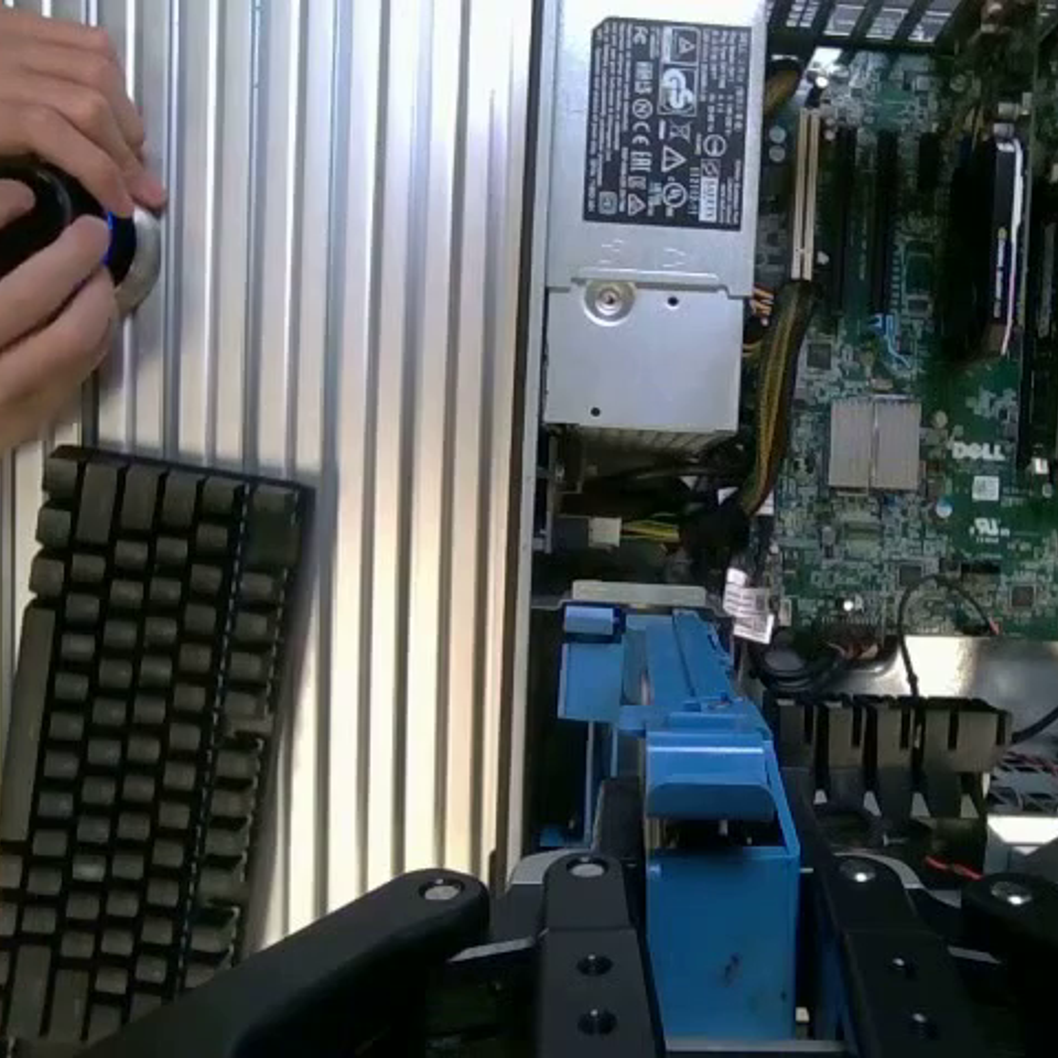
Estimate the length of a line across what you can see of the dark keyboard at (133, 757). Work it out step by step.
Real span ≈ 11.9 cm
Edge pixels: (10, 740), (266, 776)
Span in the image = sqrt((266 - 10)^2 + (776 - 740)^2) = 259 px
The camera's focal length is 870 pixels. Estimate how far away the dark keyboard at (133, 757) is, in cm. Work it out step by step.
Depth = focal length * real span / span in the image = 870 * 11.9 / 259 = 40.0 cm
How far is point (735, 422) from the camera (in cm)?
27.9
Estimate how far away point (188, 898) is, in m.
0.417
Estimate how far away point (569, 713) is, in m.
0.291
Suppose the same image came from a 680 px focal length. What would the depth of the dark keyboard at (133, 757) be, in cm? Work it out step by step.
Depth = focal length * real span / span in the image = 680 * 11.9 / 259 = 31.2 cm
